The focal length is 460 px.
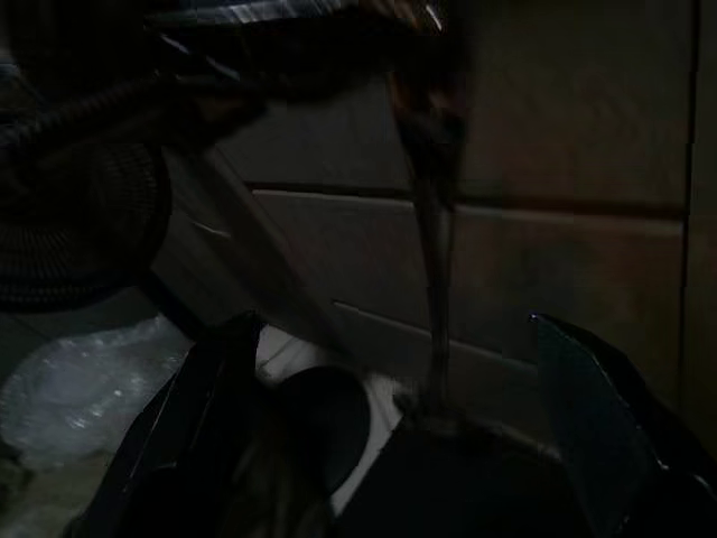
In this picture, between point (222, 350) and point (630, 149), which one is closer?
point (222, 350)

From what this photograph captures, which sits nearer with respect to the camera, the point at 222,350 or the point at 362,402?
the point at 222,350

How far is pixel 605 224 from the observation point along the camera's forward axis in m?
0.30

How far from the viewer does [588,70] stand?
0.24 metres

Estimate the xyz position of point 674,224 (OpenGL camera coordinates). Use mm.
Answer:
(196, 23, -274)

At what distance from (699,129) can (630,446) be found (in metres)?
0.22

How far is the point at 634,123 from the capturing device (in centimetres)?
24.4

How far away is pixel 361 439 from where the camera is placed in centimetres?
93.3

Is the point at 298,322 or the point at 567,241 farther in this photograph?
the point at 298,322

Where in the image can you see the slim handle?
(431, 223)

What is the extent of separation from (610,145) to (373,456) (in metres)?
0.81

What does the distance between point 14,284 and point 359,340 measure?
20.83 inches

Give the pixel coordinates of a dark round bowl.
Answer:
(318, 421)

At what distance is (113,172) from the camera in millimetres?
599

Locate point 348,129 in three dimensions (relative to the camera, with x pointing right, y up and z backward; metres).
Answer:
(-0.007, 0.116, -0.394)

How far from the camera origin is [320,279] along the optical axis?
2.321 feet

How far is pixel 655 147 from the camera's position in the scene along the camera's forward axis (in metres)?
0.25

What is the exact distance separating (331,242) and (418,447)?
503 mm

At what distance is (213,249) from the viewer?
94.5 cm
